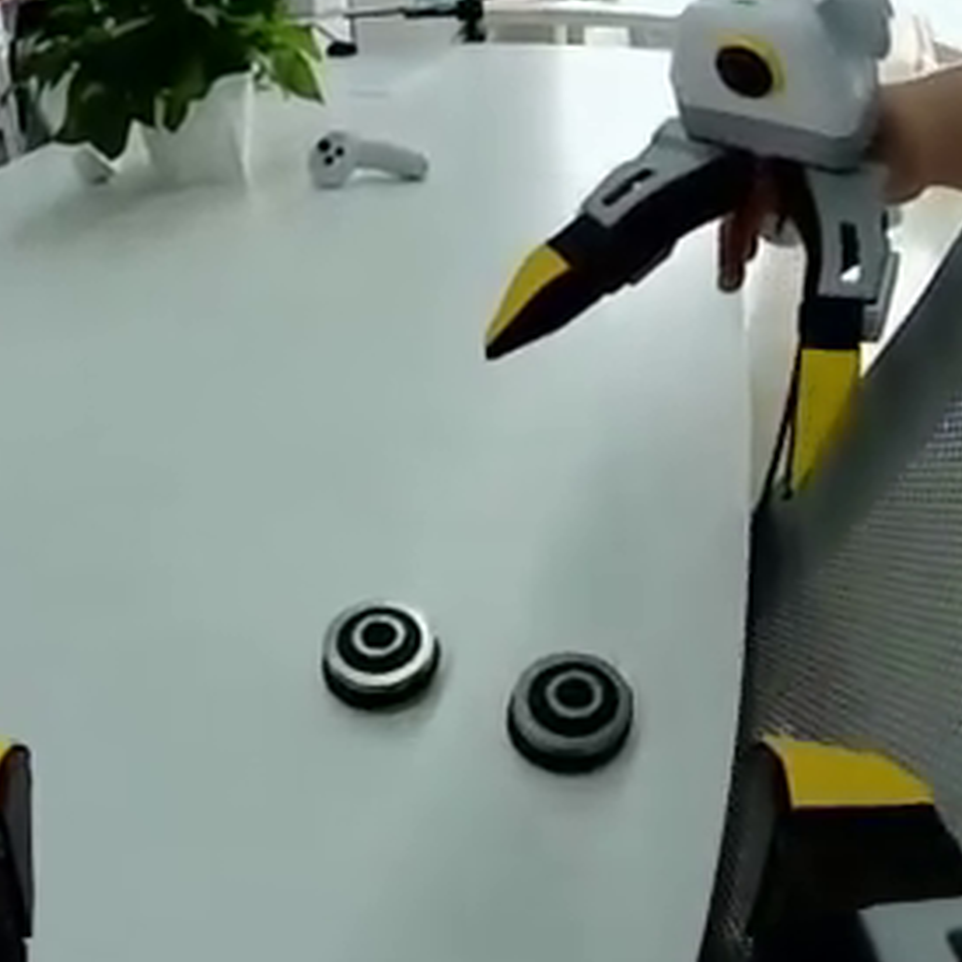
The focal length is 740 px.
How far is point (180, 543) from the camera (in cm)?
33.9
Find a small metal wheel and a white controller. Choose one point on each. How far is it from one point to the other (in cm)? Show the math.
Small metal wheel: pixel (379, 648), depth ≈ 26.0 cm
White controller: pixel (341, 152), depth ≈ 75.7 cm
Gap in the image plane ≈ 37.7 cm
Depth gap = 75.7 − 26.0 = 49.7 cm
Distance = √(gap in the image plane² + depth gap²) = √(37.7² + 49.7²) = 62.4 cm
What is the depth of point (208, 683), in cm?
27.2
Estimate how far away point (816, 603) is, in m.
0.28
